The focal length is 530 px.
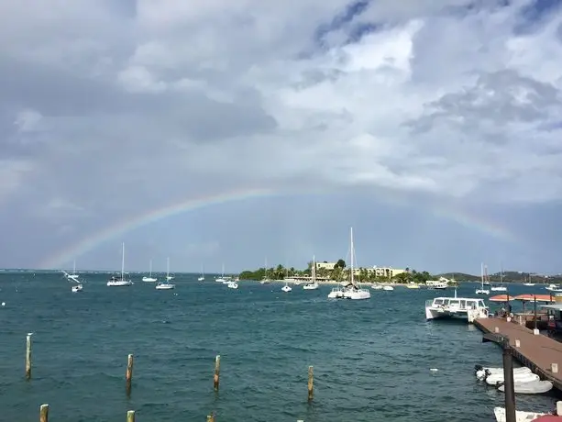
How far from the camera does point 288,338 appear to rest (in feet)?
208

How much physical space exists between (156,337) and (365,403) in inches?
1447

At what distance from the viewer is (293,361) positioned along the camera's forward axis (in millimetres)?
46156

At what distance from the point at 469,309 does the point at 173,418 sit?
205 feet

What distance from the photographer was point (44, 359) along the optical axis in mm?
45500

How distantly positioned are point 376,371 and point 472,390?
29.9 ft

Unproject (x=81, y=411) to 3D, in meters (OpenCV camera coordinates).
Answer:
(-11.05, 11.07, 29.20)

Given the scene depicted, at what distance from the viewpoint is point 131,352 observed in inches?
1941

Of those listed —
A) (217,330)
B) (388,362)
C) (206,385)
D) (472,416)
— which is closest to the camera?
(472,416)

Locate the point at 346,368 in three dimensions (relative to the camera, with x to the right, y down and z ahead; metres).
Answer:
(5.25, 12.69, 42.66)

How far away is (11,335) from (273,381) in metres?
39.2

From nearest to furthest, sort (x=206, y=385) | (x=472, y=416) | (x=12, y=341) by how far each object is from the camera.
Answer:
(x=472, y=416)
(x=206, y=385)
(x=12, y=341)

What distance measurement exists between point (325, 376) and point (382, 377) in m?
4.23

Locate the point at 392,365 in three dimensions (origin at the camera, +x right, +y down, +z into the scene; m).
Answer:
(9.27, 12.81, 43.81)

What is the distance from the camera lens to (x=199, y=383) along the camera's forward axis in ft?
119

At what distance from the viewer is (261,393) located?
34031 millimetres

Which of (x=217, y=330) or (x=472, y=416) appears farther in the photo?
(x=217, y=330)

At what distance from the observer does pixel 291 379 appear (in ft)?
126

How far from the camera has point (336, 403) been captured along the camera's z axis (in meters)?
31.0

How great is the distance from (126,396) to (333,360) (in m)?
20.4

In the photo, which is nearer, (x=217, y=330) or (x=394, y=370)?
(x=394, y=370)

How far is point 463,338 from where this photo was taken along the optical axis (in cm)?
6072
